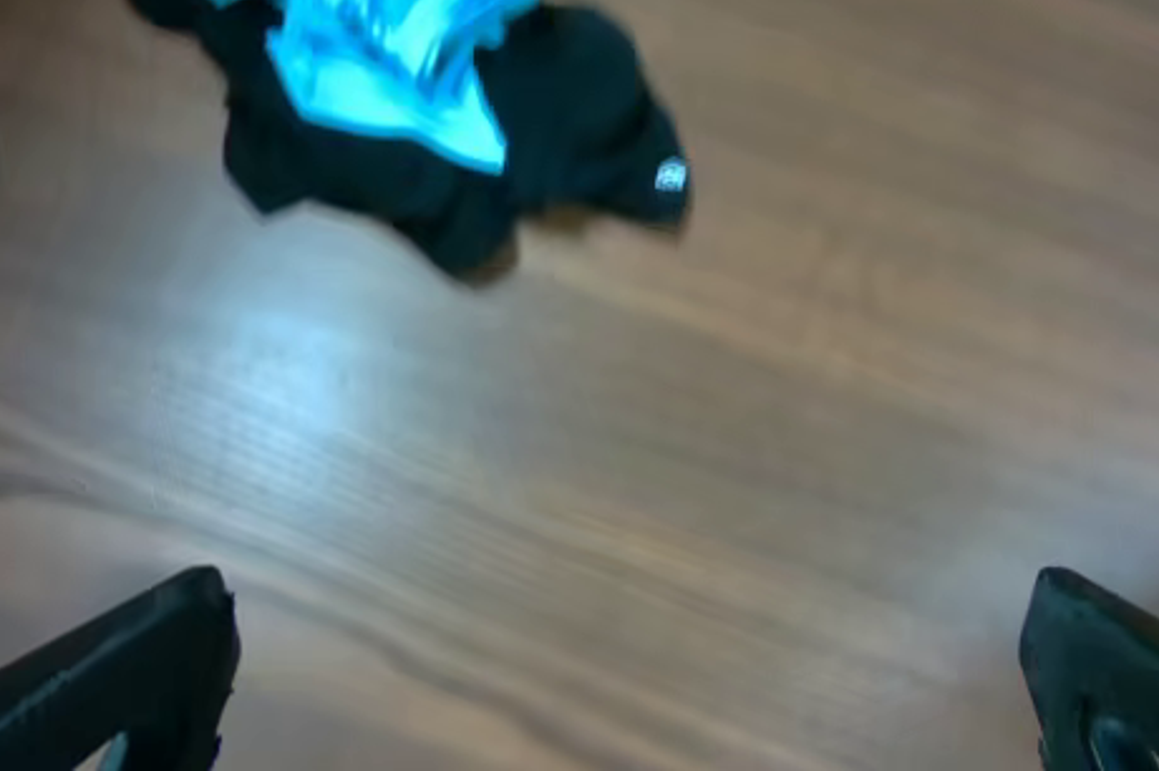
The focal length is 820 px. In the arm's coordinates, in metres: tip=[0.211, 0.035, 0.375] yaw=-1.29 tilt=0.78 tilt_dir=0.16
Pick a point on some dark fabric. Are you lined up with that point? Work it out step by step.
Dark fabric: at (593, 142)
Where the gripper would land if it went straight down: (545, 590)
Error right in the image ~ 0.016 m
Error up in the image ~ 0.267 m
Image right, in the arm's axes = (cos(yaw), sin(yaw)) = (cos(-1.29), sin(-1.29)) = (0.277, -0.961)
Image up, in the arm's axes = (-sin(yaw), cos(yaw)) = (0.961, 0.277)
Move = error right * image right + error up * image up = 0.016 * (0.277, -0.961) + 0.267 * (0.961, 0.277) = (0.261, 0.059) m
Target = tip + move = (0.211, 0.035) + (0.261, 0.059) = (0.472, 0.094) m
Length of the move = sqrt(0.261**2 + 0.059**2) = 0.268 m
Lined up (within 0.02 m)? 0.268 >= 0.02, so no
